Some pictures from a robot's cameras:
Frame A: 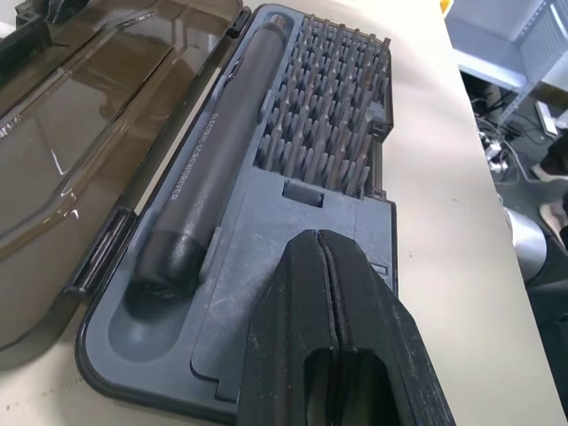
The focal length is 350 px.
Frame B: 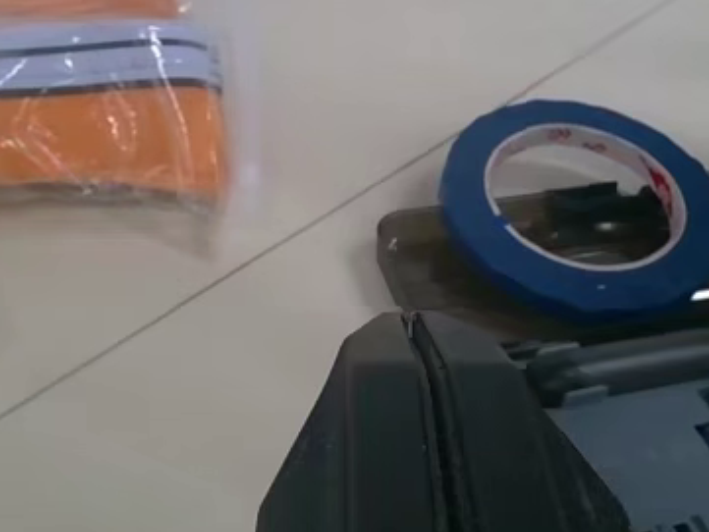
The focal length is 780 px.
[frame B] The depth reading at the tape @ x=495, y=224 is 12in.
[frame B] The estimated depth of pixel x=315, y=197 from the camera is 13in.
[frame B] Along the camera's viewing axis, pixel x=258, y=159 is 14in out.
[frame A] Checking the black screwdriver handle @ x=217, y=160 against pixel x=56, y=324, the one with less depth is pixel x=56, y=324.
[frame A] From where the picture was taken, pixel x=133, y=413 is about 3in away.
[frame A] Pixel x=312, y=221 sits 5in from the camera.
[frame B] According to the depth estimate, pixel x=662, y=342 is 10in from the camera.
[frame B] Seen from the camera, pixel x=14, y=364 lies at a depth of 10in.
